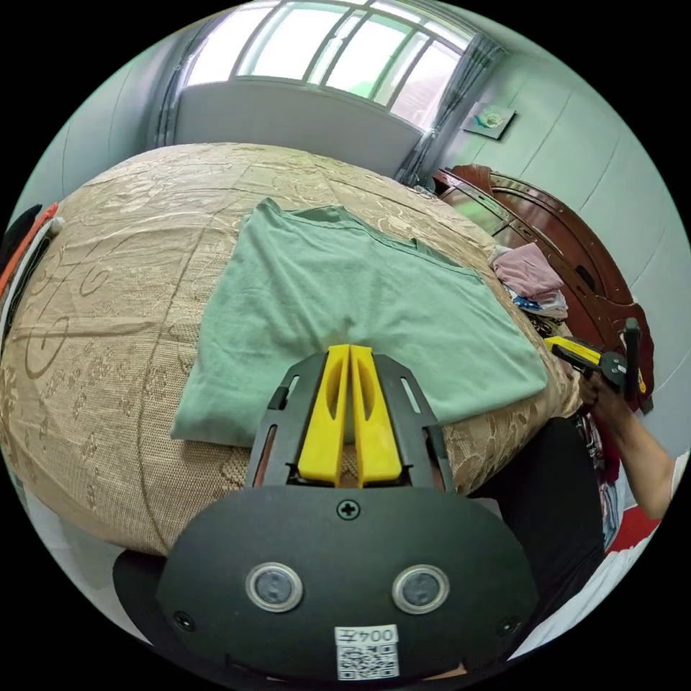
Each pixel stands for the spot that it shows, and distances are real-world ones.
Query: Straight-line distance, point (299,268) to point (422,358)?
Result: 17.6 cm.
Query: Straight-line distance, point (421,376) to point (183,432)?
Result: 20.5 cm.
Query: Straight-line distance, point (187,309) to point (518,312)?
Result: 93.0 cm.
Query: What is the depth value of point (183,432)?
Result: 9.6 cm.
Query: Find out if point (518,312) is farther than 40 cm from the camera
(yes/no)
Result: Yes.
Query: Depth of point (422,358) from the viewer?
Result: 21.5 cm.
